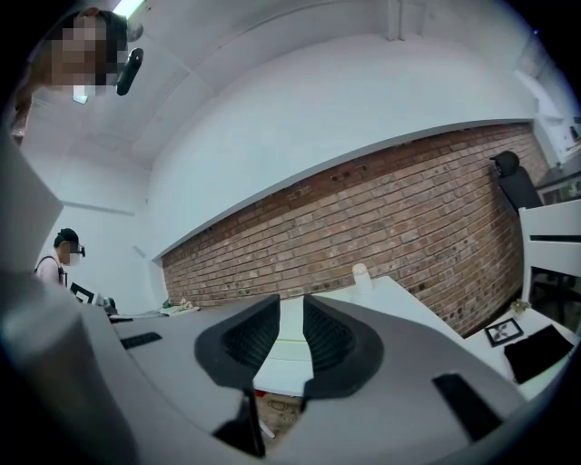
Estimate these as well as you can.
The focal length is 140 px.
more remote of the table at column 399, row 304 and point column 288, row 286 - Point column 288, row 286.
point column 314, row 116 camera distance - 0.714 metres.
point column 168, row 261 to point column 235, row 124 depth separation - 0.440 metres.
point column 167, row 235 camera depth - 1.175 metres.
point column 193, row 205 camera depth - 1.020 metres.
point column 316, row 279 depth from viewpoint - 0.765 metres.
